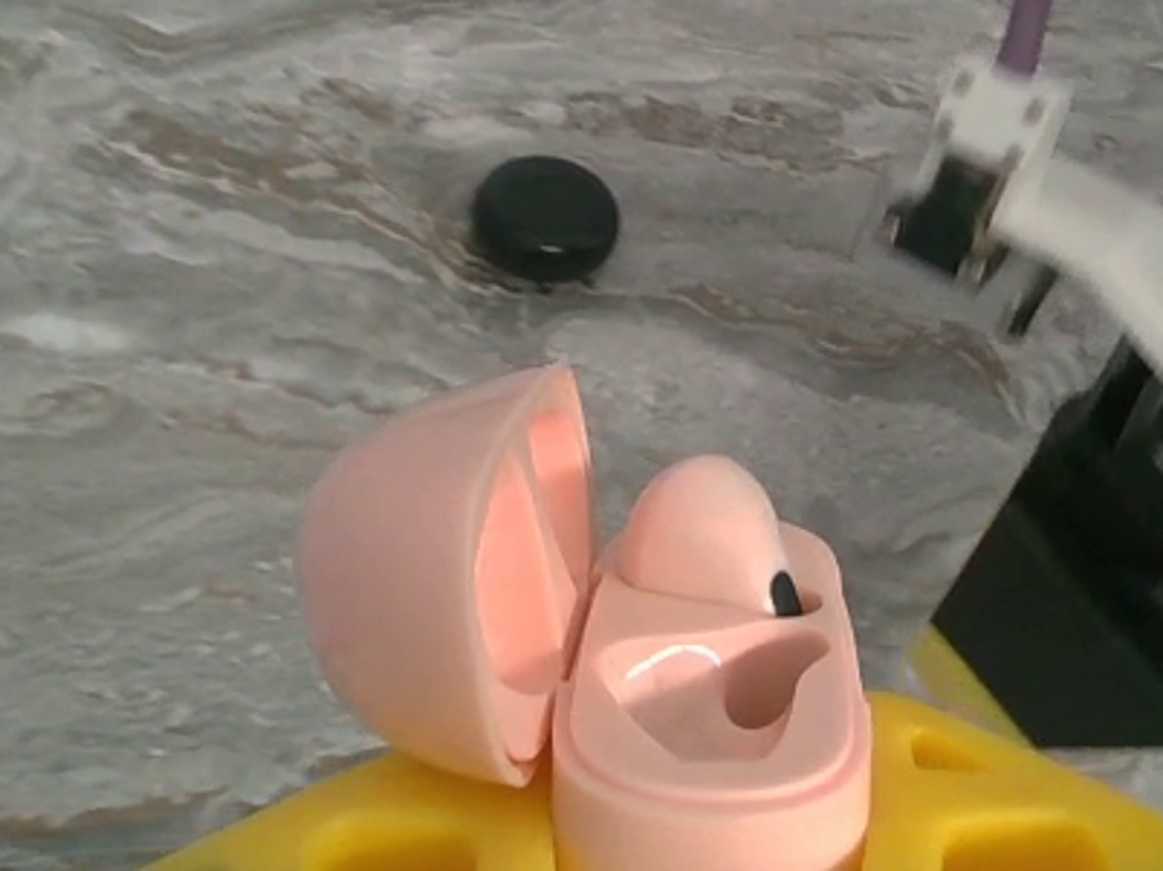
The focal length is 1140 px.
**Question:** Quick check: width of the black round disc near (548, 215)?
A. 0.9 in
B. 1.3 in
C. 1.9 in
D. 2.7 in
**Answer:** C.

**Question:** If I'm looking through this camera, how far away is the marble table near (96, 230)?
A. 13.4 in
B. 35.1 in
C. 21.7 in
**Answer:** A.

**Question:** How far does the pale pink charging case near (701, 805) lie from the point of view of this shot?
A. 5.3 in
B. 1.2 in
C. 2.5 in
**Answer:** C.

**Question:** Say how far the pale pink charging case near (701, 805) is from the black round disc near (548, 215).
A. 12.6 in
B. 6.9 in
**Answer:** A.

**Question:** If I'm looking through this camera, how far away is the black round disc near (548, 215)?
A. 3.1 in
B. 6.7 in
C. 14.6 in
**Answer:** C.

